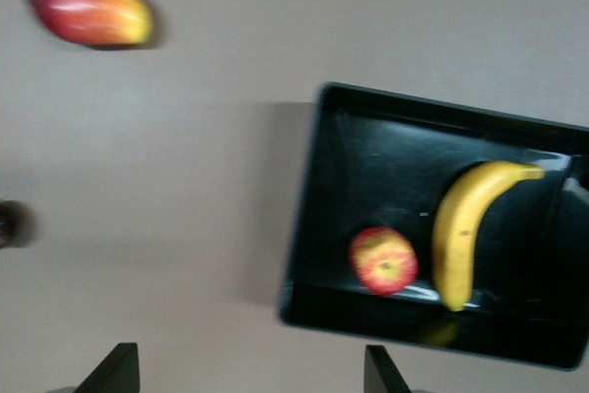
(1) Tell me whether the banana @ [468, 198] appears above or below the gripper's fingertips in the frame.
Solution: above
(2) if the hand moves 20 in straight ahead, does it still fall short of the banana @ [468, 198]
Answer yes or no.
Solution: no
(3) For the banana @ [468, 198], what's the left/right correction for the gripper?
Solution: 22.1 cm right
